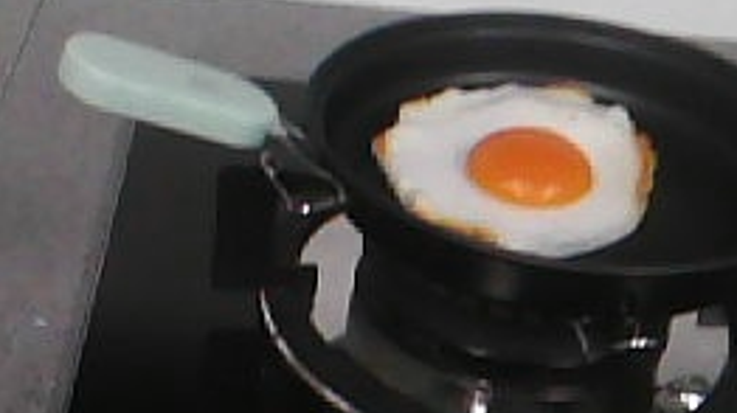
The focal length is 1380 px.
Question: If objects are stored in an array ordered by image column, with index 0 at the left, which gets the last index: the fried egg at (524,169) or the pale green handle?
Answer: The fried egg

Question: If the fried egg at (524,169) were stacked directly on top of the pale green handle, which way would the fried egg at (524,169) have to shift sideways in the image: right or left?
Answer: Left

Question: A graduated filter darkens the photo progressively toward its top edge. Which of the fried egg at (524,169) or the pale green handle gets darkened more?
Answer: The pale green handle

